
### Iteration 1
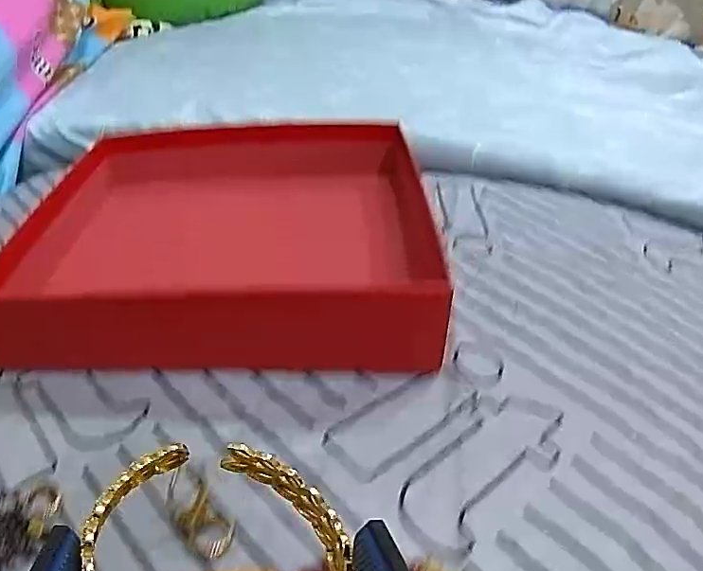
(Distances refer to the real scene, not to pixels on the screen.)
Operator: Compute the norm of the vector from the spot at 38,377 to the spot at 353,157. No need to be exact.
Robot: ~29 centimeters
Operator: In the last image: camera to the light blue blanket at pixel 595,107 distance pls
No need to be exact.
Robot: The light blue blanket at pixel 595,107 sits about 59 centimeters away.
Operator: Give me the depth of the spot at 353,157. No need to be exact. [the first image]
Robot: It's about 47 centimeters away.

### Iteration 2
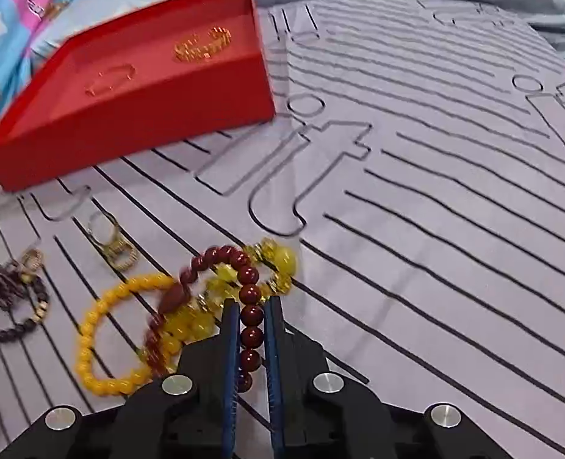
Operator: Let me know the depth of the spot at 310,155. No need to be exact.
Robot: The depth is 22 centimeters.

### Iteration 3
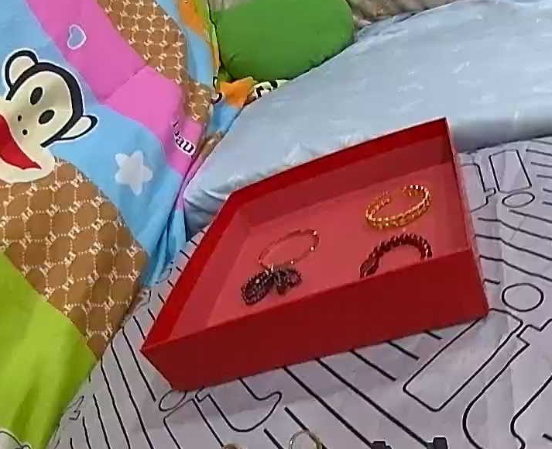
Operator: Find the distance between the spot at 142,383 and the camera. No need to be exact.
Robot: Somewhere near 39 centimeters.
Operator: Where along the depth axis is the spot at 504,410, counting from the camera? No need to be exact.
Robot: Looks like 20 centimeters.
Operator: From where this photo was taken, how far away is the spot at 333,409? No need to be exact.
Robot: It's roughly 26 centimeters from the lens.
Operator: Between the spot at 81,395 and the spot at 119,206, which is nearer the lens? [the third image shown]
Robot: That's the spot at 81,395.

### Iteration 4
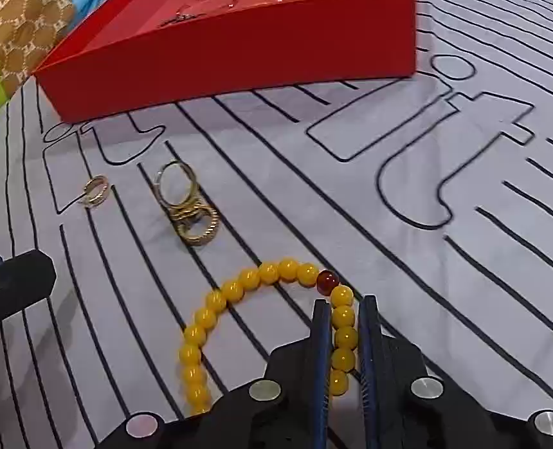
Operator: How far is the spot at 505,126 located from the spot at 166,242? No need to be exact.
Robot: My estimate is 16 centimeters.

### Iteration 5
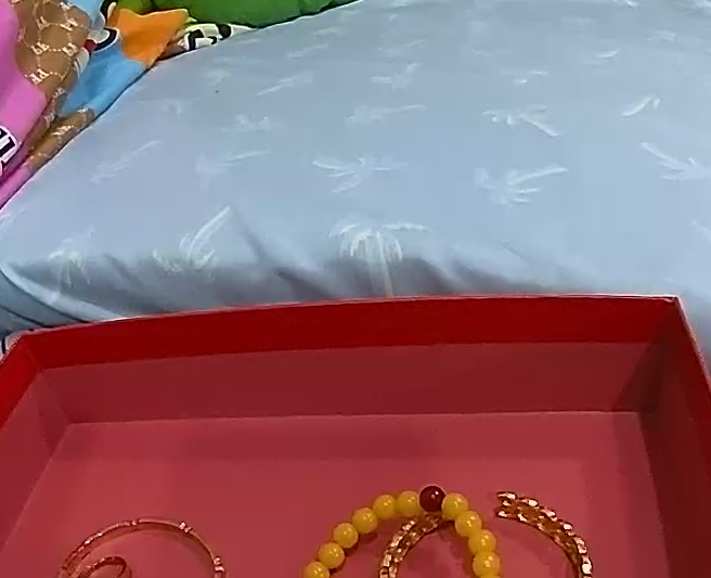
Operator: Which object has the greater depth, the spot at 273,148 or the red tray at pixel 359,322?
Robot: It would be the spot at 273,148.
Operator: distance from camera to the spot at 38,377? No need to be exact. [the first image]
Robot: Approximately 27 centimeters.

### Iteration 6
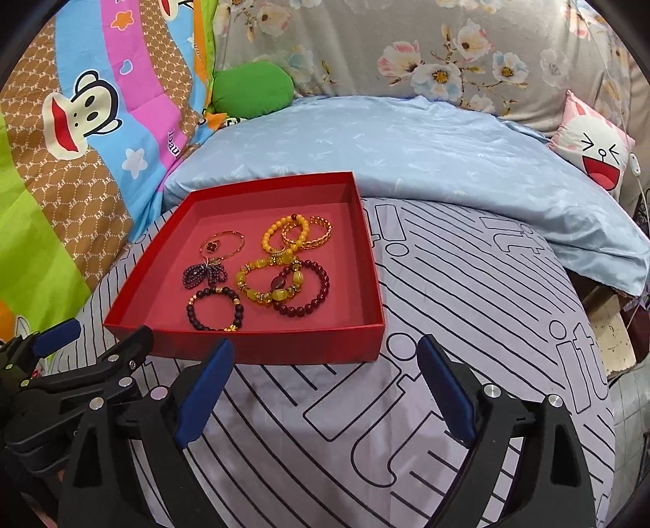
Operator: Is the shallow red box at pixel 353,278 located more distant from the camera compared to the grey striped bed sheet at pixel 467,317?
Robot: Yes
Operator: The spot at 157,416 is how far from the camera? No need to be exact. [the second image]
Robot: Roughly 6 centimeters from the viewpoint.
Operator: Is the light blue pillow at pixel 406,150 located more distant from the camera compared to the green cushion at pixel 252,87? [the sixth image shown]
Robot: No
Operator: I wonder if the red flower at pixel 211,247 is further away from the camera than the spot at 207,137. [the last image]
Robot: No
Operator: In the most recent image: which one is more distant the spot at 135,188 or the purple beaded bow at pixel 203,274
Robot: Farther: the spot at 135,188
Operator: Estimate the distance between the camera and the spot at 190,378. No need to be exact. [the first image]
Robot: Roughly 28 centimeters from the viewpoint.
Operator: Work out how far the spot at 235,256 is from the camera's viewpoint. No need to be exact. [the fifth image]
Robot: About 29 centimeters from the camera.
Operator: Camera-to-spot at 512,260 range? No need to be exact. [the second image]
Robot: Close to 15 centimeters.
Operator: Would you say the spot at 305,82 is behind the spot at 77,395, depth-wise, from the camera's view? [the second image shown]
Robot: Yes
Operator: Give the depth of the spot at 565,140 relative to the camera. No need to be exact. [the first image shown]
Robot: That's 50 centimeters.
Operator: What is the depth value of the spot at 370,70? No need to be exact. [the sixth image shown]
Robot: Somewhere near 77 centimeters.
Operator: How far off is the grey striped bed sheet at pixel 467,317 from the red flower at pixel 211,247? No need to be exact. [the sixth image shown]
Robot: ~30 centimeters
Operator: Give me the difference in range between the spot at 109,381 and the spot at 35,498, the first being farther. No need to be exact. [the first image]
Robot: by 6 centimeters
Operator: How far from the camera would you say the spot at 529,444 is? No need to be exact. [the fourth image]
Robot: It's roughly 6 centimeters from the lens.
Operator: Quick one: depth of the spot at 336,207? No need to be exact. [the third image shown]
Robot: Somewhere near 48 centimeters.
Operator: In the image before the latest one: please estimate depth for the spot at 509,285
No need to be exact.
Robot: The depth is 25 centimeters.
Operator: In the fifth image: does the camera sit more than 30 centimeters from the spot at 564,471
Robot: No
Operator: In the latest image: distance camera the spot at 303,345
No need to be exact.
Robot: Looks like 16 centimeters.
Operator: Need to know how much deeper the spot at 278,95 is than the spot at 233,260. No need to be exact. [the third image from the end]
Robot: It's 5 centimeters deeper.
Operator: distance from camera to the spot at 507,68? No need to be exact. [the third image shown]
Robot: Its depth is about 55 centimeters.
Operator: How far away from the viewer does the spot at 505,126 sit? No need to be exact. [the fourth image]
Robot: Roughly 16 centimeters from the viewpoint.
